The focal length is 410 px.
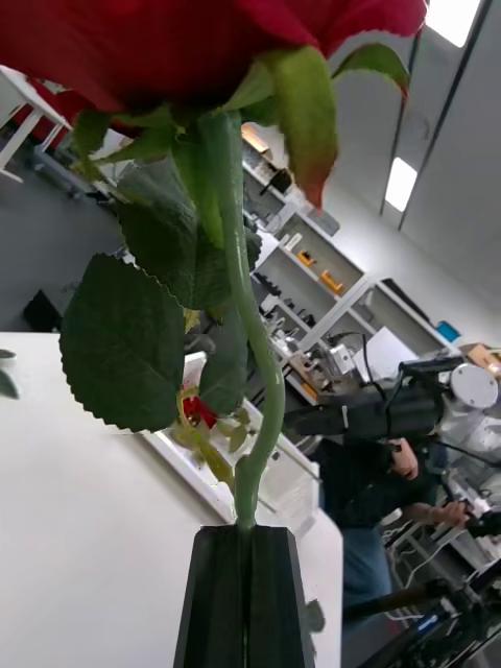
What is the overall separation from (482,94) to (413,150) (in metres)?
1.268

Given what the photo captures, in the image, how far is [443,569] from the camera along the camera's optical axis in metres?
4.023

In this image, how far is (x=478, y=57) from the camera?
2566mm

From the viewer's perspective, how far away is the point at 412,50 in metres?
2.946

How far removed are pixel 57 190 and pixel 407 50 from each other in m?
4.103

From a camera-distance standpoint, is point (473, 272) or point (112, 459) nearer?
point (112, 459)

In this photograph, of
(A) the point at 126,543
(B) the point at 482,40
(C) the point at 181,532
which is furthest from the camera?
(B) the point at 482,40

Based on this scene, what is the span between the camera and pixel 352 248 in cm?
599.2

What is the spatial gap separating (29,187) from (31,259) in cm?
178.9

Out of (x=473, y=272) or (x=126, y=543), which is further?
(x=473, y=272)

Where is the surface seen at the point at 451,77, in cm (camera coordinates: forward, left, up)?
(286.5, -143.8, 182.0)

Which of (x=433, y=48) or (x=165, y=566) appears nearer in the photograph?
(x=165, y=566)

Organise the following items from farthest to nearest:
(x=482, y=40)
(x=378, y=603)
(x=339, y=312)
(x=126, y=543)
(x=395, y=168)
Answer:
1. (x=339, y=312)
2. (x=395, y=168)
3. (x=482, y=40)
4. (x=378, y=603)
5. (x=126, y=543)

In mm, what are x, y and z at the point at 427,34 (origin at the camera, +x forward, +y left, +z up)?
(2723, -1205, 2018)

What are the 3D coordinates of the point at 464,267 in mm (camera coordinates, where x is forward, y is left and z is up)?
(5359, -2854, 878)

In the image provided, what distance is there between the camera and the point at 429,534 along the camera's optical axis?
14.295 ft

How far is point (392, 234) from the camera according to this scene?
5.902 meters

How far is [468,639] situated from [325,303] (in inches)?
202.49

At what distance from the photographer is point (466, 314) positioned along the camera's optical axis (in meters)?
5.639

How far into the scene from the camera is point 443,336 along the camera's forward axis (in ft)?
18.307

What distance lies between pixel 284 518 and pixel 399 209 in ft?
17.681

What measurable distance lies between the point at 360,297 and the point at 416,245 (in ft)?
3.583

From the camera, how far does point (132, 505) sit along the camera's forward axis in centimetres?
55.6
